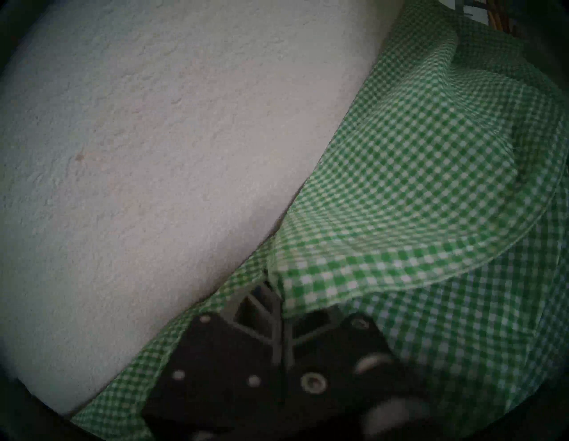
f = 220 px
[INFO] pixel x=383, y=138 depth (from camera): 5.6 in
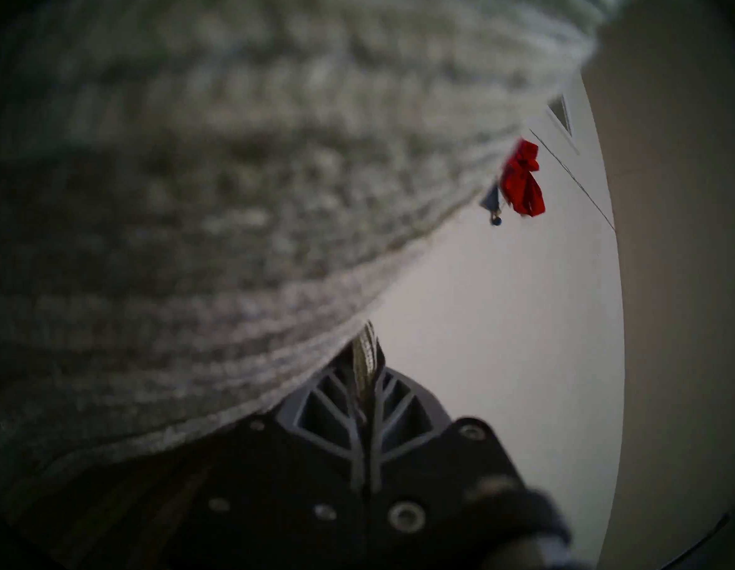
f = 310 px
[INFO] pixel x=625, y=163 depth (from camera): 59.6 in
